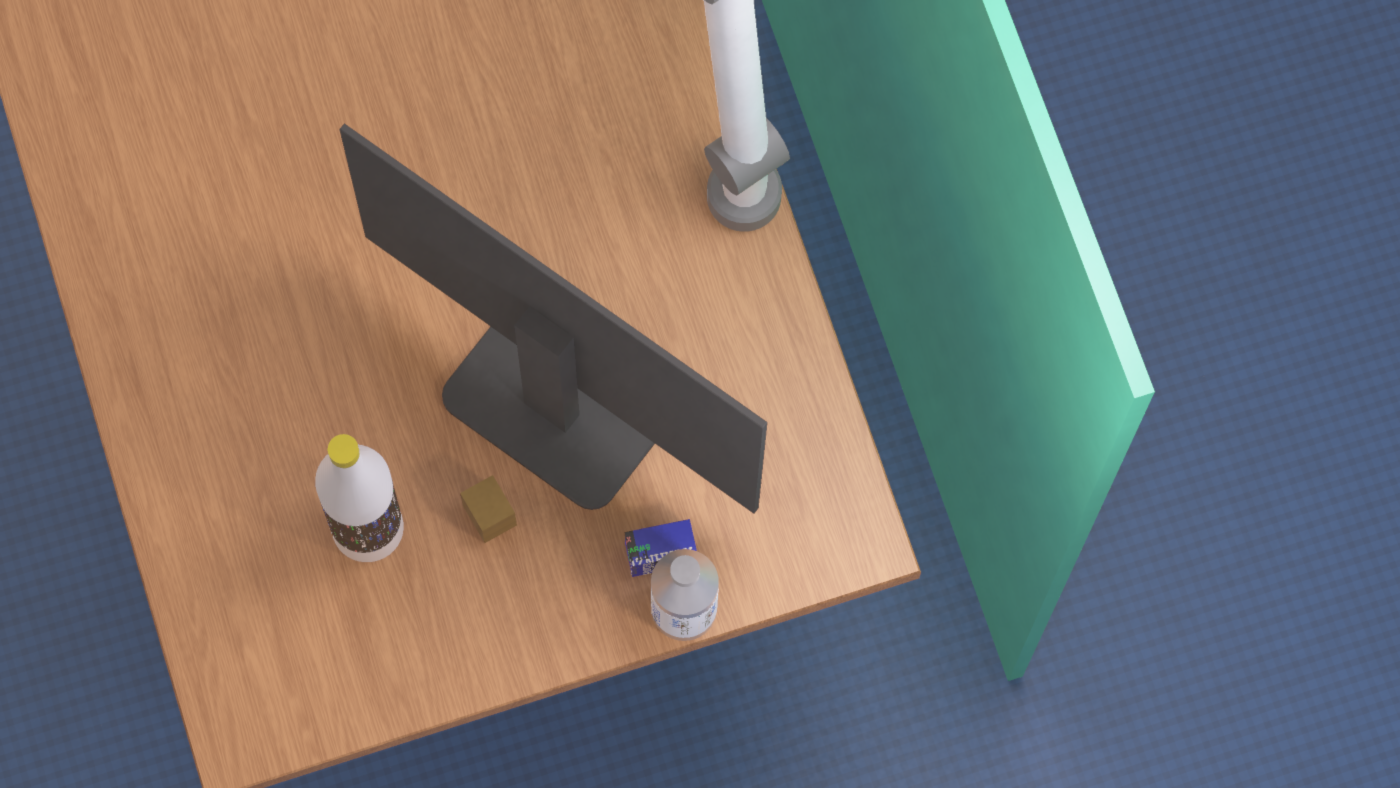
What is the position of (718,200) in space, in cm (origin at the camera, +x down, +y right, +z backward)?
(-20.9, 2.0, -377.5)

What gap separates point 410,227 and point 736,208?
0.413m

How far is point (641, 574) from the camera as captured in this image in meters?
3.684

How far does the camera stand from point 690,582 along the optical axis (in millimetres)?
3512

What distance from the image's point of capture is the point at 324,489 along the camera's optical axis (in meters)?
3.500

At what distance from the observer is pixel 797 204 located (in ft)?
15.090

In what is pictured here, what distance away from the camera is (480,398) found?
3.733 metres

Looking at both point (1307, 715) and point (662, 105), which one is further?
point (1307, 715)

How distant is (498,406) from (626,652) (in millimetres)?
300

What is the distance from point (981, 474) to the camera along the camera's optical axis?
163.31 inches

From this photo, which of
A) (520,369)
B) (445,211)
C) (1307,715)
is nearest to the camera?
(445,211)

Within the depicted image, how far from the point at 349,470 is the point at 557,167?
53.8 cm

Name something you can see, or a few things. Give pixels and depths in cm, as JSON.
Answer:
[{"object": "box", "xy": [656, 544], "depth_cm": 364.8}, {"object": "monitor", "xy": [569, 354], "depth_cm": 350.2}]

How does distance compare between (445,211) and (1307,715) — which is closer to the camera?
(445,211)

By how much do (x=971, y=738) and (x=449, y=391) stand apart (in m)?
0.998

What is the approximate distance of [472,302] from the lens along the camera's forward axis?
362.5 cm

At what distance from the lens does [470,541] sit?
3.697 meters

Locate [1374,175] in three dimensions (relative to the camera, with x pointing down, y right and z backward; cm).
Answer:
(-28.9, 89.3, -462.0)
